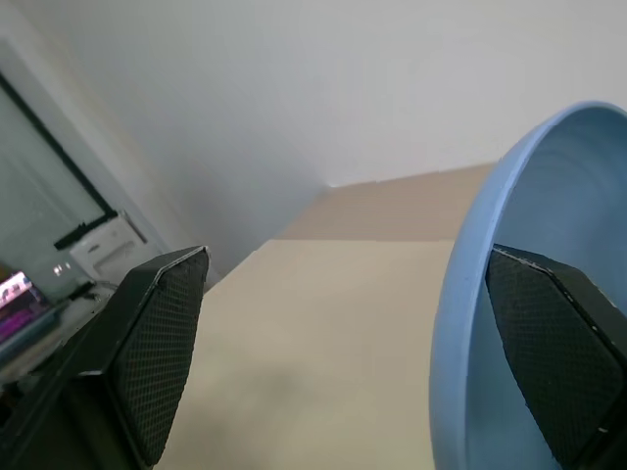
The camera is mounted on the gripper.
Say the depth of pixel (456, 274). 9.2 cm.
Estimate the camera's range to pixel (469, 279). 8.9 cm.
Could you tell me how far apart pixel (622, 169) and pixel (456, 274) really are? 10.3 cm.
